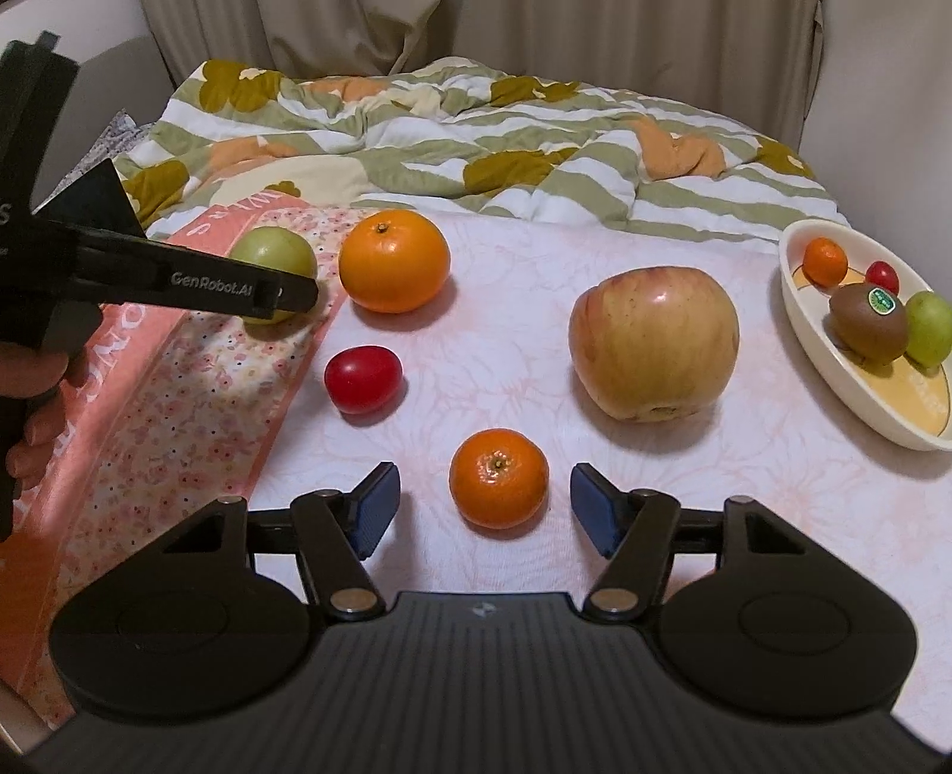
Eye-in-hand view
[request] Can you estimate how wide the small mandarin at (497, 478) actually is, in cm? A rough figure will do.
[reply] 4
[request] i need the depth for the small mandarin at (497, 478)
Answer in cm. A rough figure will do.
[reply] 15
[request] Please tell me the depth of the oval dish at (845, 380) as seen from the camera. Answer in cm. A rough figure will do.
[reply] 17
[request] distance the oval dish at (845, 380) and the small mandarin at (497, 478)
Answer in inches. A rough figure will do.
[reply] 7
